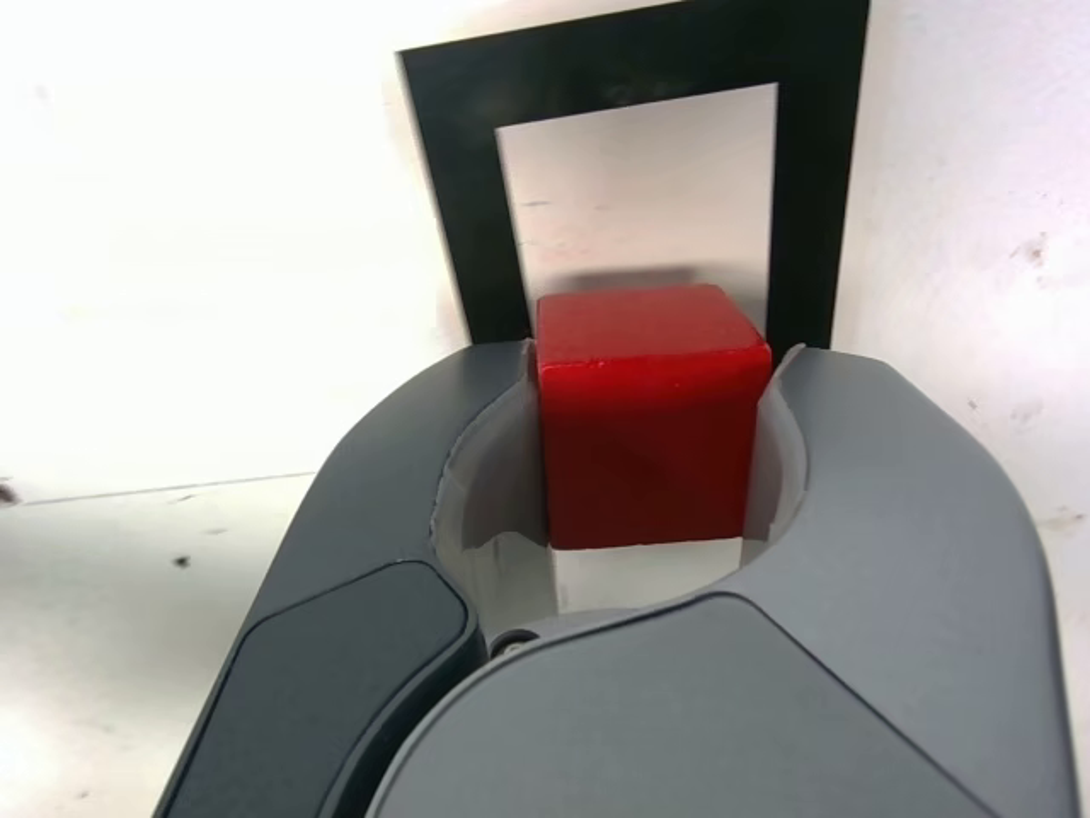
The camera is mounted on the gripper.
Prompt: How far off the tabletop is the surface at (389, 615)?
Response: 11.3 cm

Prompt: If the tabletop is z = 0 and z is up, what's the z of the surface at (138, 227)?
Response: 0.0 cm

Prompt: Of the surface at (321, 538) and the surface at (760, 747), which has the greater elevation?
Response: The surface at (760, 747)

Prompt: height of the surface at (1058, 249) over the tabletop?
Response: 0.0 cm

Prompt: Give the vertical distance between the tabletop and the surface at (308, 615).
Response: 11.2 cm

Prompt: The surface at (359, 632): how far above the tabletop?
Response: 11.5 cm

